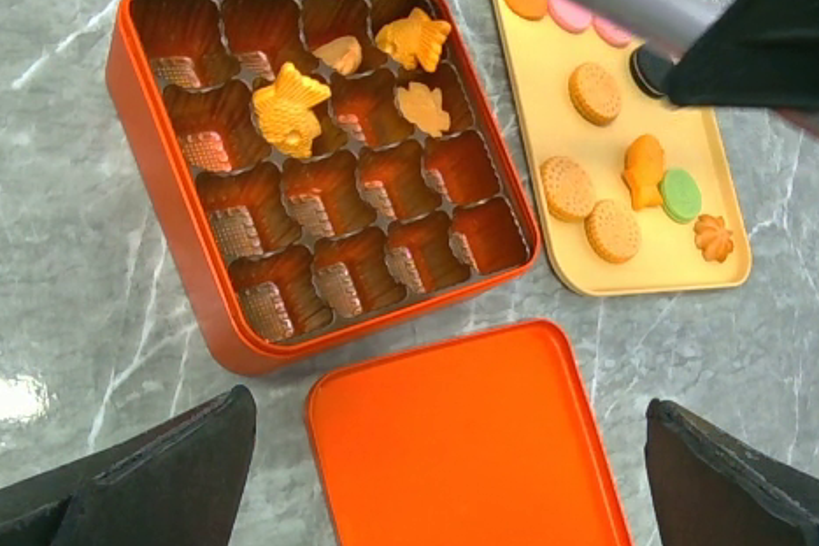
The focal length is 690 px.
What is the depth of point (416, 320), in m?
0.409
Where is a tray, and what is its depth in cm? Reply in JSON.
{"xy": [714, 273], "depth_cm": 56.9}
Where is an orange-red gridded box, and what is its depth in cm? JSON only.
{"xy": [123, 99], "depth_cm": 32.9}
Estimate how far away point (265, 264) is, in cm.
33.6
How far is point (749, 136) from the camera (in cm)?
65.4
